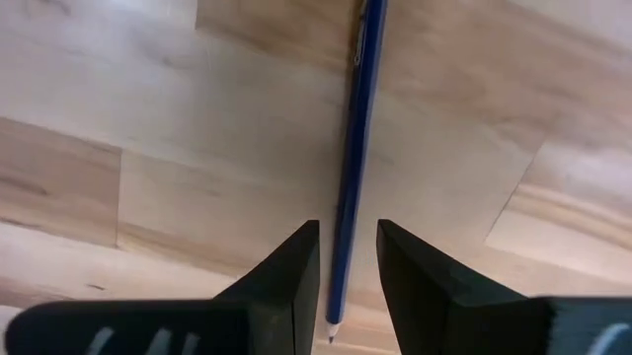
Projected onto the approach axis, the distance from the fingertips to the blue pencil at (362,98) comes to 0.8 cm.
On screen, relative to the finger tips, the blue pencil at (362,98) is higher.
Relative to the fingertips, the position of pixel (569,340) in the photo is lower.
